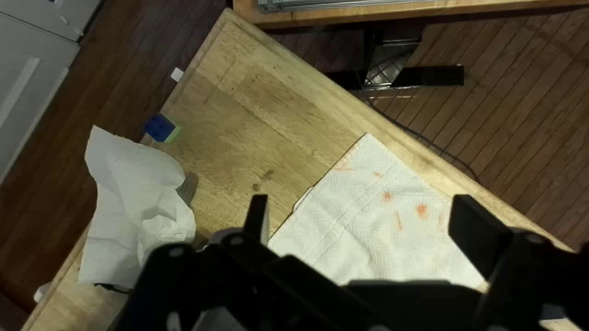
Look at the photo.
Estimate the camera's range to the spot at pixel (476, 30). (in millimetres)

around 1380 millimetres

At what distance from the camera does the spot at pixel (572, 206) appear, in millimetres?

around 1367 millimetres

In this photo, does the spot at pixel (391, 72) lie less than 2000 millimetres from the point the shot was taken from? Return a boolean.

true

